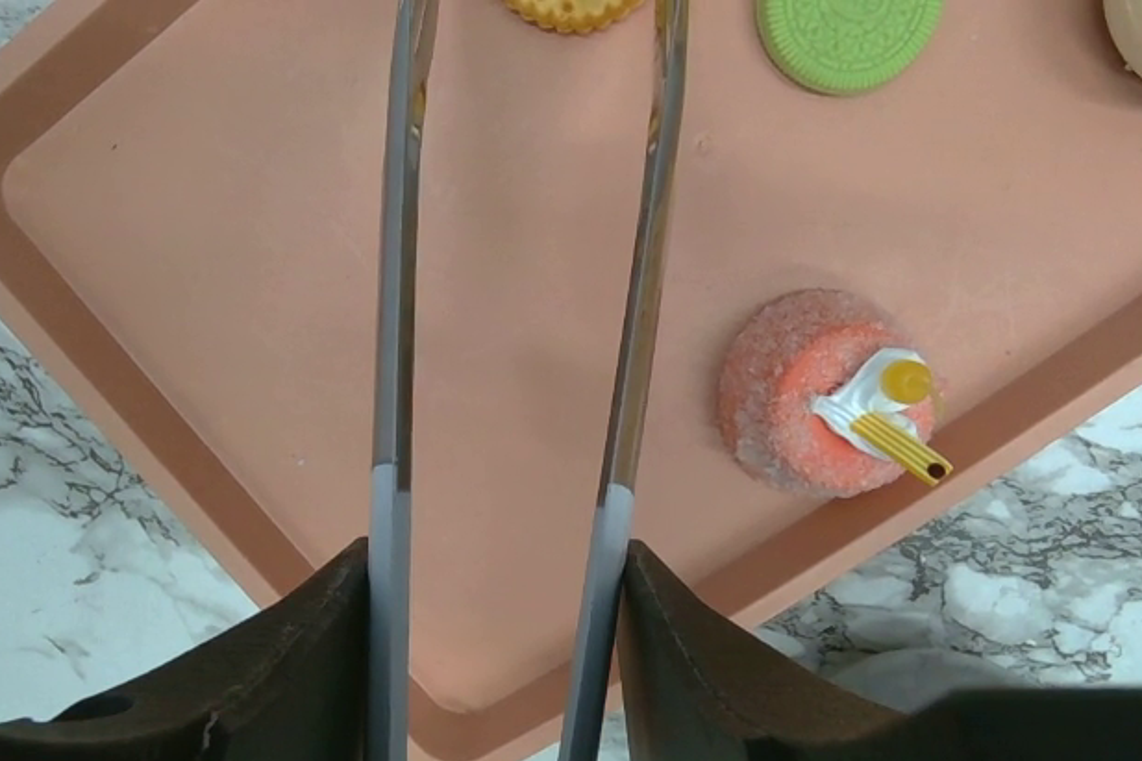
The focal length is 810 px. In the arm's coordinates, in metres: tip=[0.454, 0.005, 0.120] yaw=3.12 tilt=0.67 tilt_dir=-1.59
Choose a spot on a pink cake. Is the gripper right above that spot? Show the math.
Pink cake: pixel (811, 389)
Going straight down, the gripper lands at: (511, 460)
Gap right in the image ≈ 0.074 m
Gap up in the image ≈ 0.025 m
Image right, in the arm's axes = (cos(yaw), sin(yaw)) = (cos(3.12), sin(3.12)) = (-1.000, 0.022)
Image up, in the arm's axes = (-sin(yaw), cos(yaw)) = (-0.022, -1.000)
Move = gap right · image right + gap up · image up = 0.074 · (-1.000, 0.022) + 0.025 · (-0.022, -1.000) = (-0.075, -0.023) m
New position = tip + move = (0.454, 0.005) + (-0.075, -0.023) = (0.379, -0.018) m
Length of the move = √((-0.075)² + (-0.023)²) = 0.078 m
Lined up (within 0.02 m)? 0.078 ≥ 0.02, so no
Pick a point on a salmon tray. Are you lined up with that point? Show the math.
Salmon tray: pixel (211, 278)
Going straight down, the gripper lands at: (511, 460)
Gap right in the image ≈ -0.082 m
Gap up in the image ≈ 0.051 m
Image right, in the arm's axes = (cos(yaw), sin(yaw)) = (cos(3.12), sin(3.12)) = (-1.000, 0.022)
Image up, in the arm's axes = (-sin(yaw), cos(yaw)) = (-0.022, -1.000)
Move = gap right · image right + gap up · image up = -0.082 · (-1.000, 0.022) + 0.051 · (-0.022, -1.000) = (0.081, -0.053) m
New position = tip + move = (0.454, 0.005) + (0.081, -0.053) = (0.535, -0.048) m
Length of the move = √(0.081² + (-0.053)²) = 0.097 m
Lined up (within 0.02 m)? 0.097 ≥ 0.02, so no
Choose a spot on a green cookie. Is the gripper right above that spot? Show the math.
Green cookie: pixel (850, 37)
Going straight down, the gripper lands at: (511, 460)
Gap right in the image ≈ 0.085 m
Gap up in the image ≈ 0.110 m
Image right, in the arm's axes = (cos(yaw), sin(yaw)) = (cos(3.12), sin(3.12)) = (-1.000, 0.022)
Image up, in the arm's axes = (-sin(yaw), cos(yaw)) = (-0.022, -1.000)
Move = gap right · image right + gap up · image up = 0.085 · (-1.000, 0.022) + 0.110 · (-0.022, -1.000) = (-0.087, -0.108) m
New position = tip + move = (0.454, 0.005) + (-0.087, -0.108) = (0.367, -0.103) m
Length of the move = √((-0.087)² + (-0.108)²) = 0.139 m
Lined up (within 0.02 m)? 0.139 ≥ 0.02, so no
